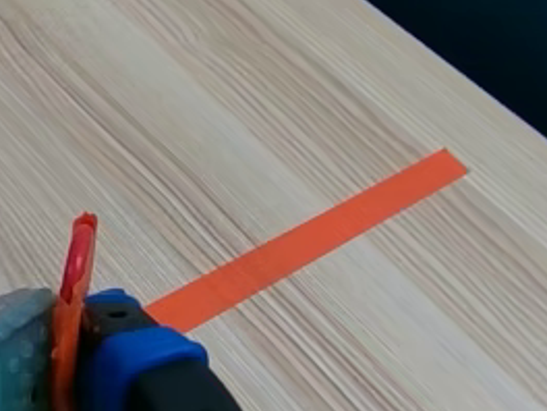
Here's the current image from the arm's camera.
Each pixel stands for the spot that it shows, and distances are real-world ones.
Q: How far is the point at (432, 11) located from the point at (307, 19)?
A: 0.09 meters
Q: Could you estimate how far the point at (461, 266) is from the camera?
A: 0.40 meters
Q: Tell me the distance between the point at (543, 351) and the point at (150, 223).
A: 0.19 meters
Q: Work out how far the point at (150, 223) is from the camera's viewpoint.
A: 0.37 meters
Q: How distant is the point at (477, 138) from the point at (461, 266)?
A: 0.10 meters
